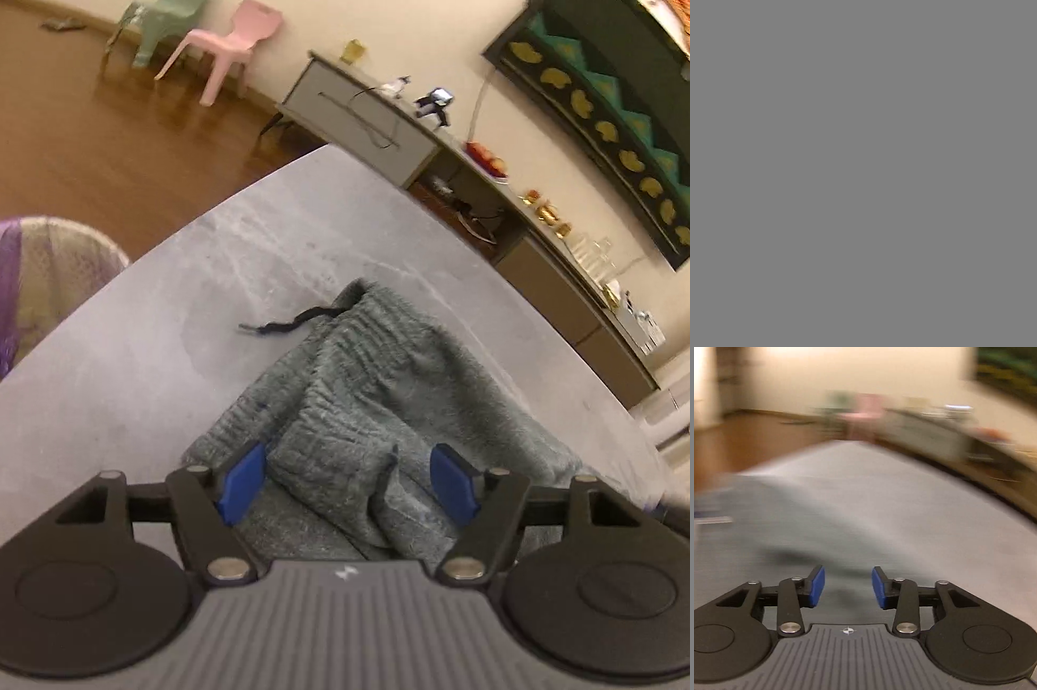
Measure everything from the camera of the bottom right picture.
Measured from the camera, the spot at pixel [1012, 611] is 0.17 m away.
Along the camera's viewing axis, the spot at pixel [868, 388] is 1.85 m out.
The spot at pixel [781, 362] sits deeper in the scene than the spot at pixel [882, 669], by 2.24 m.
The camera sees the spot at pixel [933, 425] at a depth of 1.33 m.
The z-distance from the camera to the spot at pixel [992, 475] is 1.23 m.
